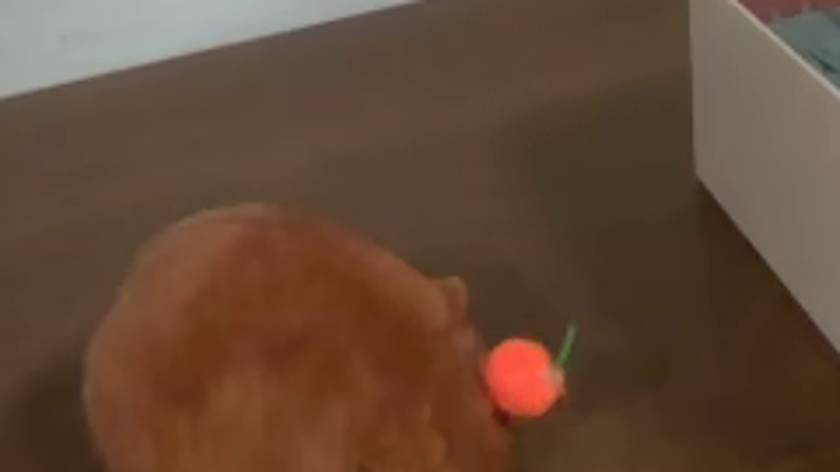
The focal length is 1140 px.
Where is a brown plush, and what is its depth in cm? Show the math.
Position in the image: (285, 354)
Opposite edges: (87, 417), (479, 344)
Span in pixels = √((479 - 87)² + (417 - 344)²) = 399 px
Real span ≈ 10.4 cm
Depth = focal length · real span / span in pixels = 1140 · 10.4 / 399 = 29.7 cm
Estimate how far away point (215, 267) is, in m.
0.288
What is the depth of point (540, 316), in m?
0.390
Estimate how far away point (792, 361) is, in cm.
35.6
